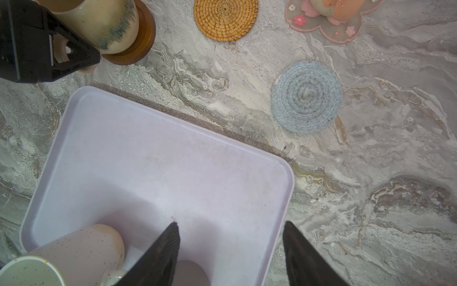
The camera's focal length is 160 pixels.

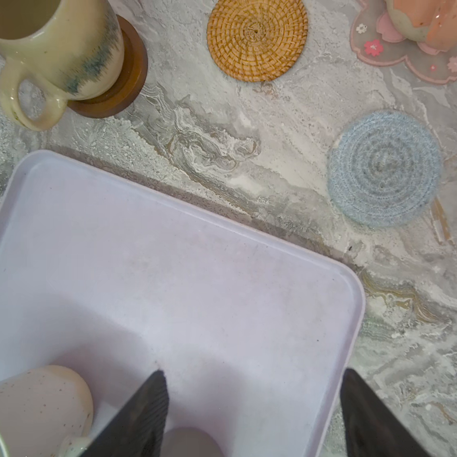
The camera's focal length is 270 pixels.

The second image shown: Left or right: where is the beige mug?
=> Left.
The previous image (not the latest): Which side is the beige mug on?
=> Left.
